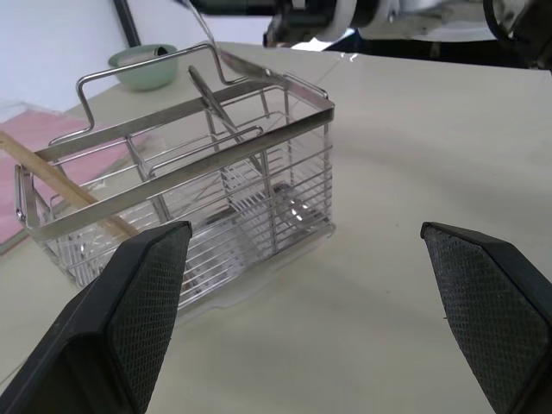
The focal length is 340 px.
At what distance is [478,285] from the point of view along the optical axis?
0.075 meters

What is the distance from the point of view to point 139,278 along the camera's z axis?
0.067 m

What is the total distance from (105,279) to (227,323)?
8.83 inches

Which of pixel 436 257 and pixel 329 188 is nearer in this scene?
pixel 436 257

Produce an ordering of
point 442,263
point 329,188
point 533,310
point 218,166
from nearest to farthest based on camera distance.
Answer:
point 533,310
point 442,263
point 218,166
point 329,188

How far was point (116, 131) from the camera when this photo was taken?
0.255m

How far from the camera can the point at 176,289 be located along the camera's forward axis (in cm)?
8.8

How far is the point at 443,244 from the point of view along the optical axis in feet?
0.300

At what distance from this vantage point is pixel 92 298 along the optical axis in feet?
0.202

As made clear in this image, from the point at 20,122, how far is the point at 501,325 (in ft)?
2.360

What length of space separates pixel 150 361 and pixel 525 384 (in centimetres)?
7.1

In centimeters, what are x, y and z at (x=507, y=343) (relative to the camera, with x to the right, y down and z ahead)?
(4.5, 2.6, 6.5)

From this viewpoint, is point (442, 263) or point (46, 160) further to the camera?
point (46, 160)

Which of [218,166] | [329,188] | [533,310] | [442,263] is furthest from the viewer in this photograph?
[329,188]

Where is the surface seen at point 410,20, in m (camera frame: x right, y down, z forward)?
(0.108, -0.150, 0.270)

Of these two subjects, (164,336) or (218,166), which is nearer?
(164,336)

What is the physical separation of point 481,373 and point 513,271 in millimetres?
25

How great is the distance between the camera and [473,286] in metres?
0.077

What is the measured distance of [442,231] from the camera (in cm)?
9.3

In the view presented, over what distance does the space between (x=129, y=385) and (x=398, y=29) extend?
1.013ft

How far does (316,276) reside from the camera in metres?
0.302

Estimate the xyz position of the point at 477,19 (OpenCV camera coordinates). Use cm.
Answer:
(15.8, -14.9, 26.6)
